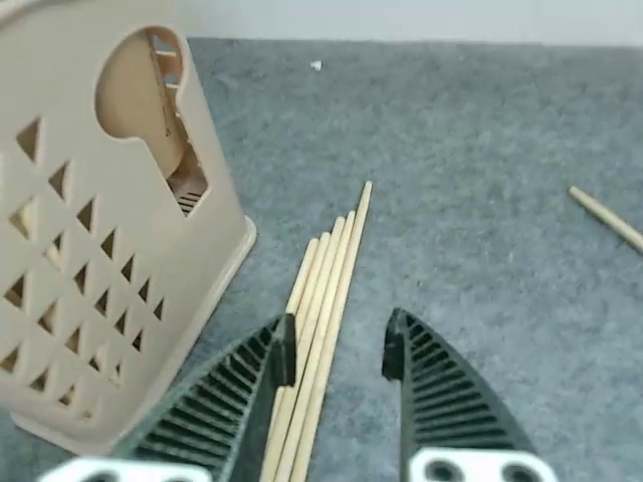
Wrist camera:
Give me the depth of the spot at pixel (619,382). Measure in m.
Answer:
About 0.195 meters from the camera.
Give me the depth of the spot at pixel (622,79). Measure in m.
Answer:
About 0.335 meters from the camera.
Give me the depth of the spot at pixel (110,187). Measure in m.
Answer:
About 0.159 meters from the camera.
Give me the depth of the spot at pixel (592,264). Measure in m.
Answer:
About 0.234 meters from the camera.
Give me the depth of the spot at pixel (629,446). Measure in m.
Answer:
About 0.178 meters from the camera.
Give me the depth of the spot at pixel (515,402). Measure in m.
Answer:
About 0.193 meters from the camera.
